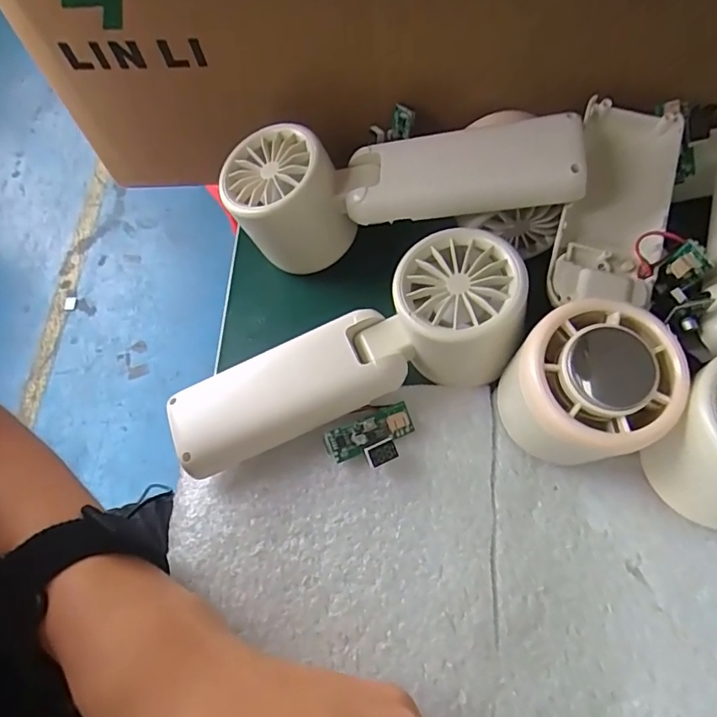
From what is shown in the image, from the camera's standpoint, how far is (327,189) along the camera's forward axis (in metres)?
0.252

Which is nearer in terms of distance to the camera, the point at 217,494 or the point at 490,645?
the point at 490,645

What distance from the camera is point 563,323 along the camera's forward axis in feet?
0.634

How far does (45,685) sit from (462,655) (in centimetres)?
15.2

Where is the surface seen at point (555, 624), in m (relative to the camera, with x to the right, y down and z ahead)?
(0.074, 0.100, 0.202)

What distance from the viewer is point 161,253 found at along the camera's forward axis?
48.84 inches

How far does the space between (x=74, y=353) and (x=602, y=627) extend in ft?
3.886

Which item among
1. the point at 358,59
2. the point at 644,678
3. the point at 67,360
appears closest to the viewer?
the point at 644,678

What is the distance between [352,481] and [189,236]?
1135 mm

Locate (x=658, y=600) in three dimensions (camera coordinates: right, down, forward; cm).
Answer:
(11.4, 9.2, 20.3)

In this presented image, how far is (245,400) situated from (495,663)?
5.67 inches

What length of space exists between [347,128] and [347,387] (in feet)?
0.506

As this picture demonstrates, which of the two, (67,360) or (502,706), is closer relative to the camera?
(502,706)

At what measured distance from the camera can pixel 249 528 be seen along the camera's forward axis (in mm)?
229

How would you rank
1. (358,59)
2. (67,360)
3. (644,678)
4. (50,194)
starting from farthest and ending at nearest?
(50,194) > (67,360) > (358,59) > (644,678)

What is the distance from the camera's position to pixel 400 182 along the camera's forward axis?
0.249 meters

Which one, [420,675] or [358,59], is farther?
[358,59]

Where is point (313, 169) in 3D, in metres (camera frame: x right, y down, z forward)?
(-0.021, -0.086, 0.244)

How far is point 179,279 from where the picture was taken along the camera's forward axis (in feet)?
3.955

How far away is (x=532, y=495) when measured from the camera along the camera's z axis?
0.224m

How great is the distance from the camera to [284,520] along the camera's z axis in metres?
0.230

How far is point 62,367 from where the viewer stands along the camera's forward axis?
114.0 centimetres

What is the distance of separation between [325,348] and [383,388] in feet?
0.104
